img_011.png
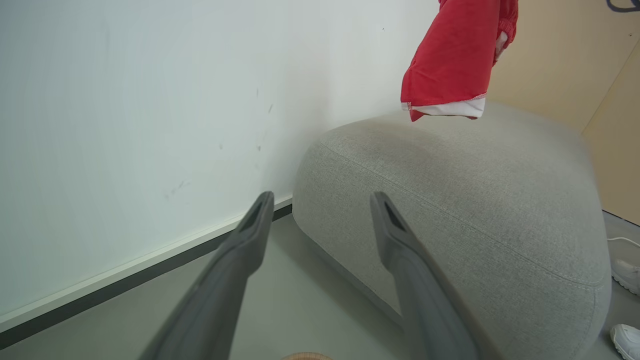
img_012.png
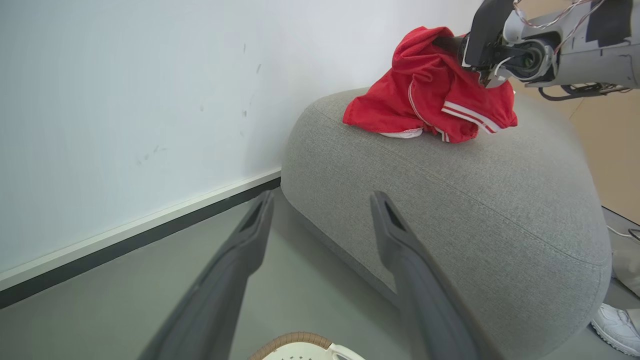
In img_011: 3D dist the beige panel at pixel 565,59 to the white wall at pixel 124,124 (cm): 157.6
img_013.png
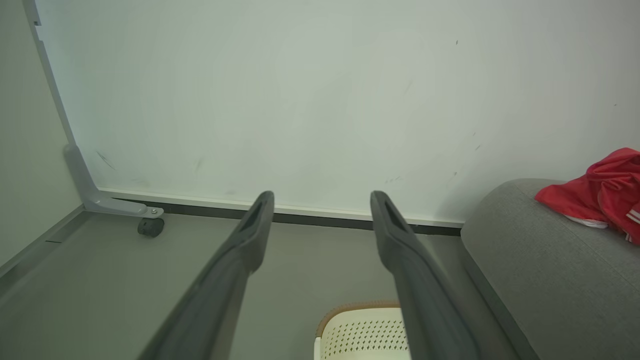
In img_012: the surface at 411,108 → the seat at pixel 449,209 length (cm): 16.1
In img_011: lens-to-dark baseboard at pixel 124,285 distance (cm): 49.5
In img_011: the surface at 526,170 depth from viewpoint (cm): 44.5
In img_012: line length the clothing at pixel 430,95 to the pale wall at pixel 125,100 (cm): 45.3
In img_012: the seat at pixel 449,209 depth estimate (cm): 33.8
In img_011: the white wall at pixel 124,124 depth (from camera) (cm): 37.4
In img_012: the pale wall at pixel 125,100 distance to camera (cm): 35.2
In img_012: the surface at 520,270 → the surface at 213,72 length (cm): 56.0
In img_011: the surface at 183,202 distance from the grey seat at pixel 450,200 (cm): 51.1
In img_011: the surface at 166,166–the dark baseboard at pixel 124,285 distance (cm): 28.0
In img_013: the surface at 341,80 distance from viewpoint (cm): 58.3
